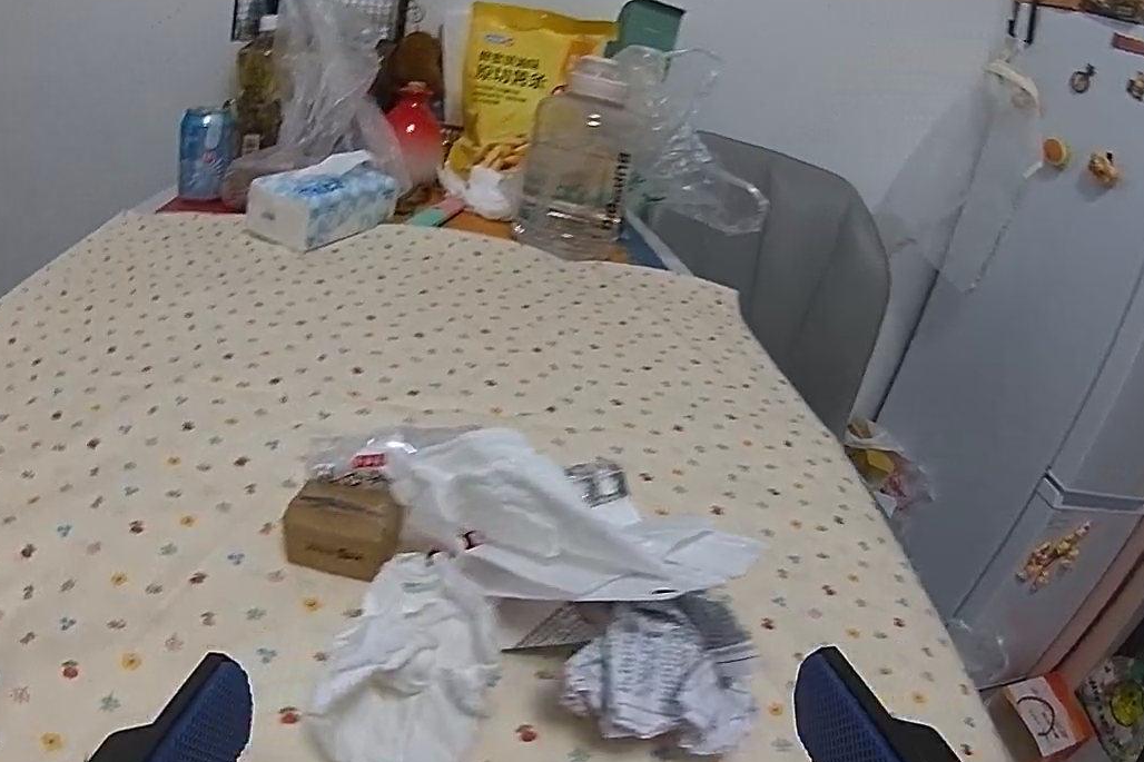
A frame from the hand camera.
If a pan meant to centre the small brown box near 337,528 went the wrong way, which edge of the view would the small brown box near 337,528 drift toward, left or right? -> left
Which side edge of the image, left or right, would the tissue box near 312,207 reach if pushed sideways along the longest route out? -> right
